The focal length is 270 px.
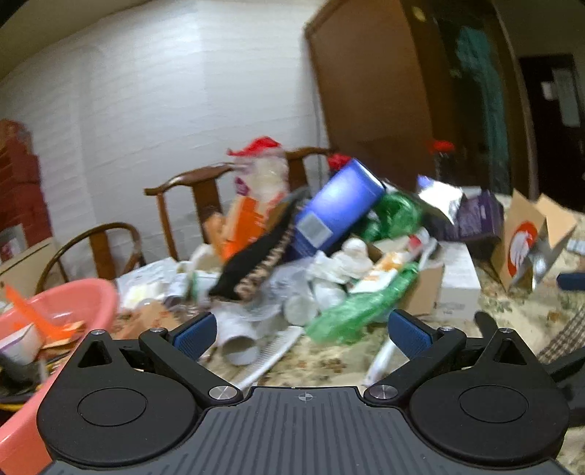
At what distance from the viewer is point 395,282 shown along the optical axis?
24.3 cm

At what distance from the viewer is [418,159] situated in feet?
3.106

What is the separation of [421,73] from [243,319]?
3.136ft

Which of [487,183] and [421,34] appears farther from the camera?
[487,183]

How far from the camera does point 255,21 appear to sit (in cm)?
118.3

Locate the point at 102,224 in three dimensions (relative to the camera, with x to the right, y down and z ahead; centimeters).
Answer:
(-112.3, -12.6, 122.6)

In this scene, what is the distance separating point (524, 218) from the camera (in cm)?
23.6

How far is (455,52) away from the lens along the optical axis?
79.0 centimetres

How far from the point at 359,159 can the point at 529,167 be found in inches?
40.61

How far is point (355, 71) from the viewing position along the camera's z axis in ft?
3.579

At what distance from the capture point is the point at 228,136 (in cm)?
131.6

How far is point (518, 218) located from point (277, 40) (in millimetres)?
1632

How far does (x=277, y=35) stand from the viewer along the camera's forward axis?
1.269 metres

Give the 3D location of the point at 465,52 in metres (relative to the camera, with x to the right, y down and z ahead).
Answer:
(0.714, -0.861, 0.815)

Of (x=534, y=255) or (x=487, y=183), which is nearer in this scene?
(x=534, y=255)

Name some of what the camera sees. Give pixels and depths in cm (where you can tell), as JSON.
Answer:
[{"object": "blue box", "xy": [338, 208], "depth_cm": 34.4}, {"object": "open cardboard box", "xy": [530, 241], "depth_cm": 21.8}, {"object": "white box", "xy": [457, 280], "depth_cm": 24.4}, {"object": "pink basin", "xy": [59, 311]}, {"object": "white comb", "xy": [272, 353], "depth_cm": 24.6}, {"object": "grey tube", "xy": [240, 342], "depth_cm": 25.5}]

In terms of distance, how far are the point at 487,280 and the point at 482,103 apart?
110.7cm

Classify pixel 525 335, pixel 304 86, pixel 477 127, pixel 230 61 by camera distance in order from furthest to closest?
pixel 304 86 > pixel 230 61 > pixel 477 127 > pixel 525 335
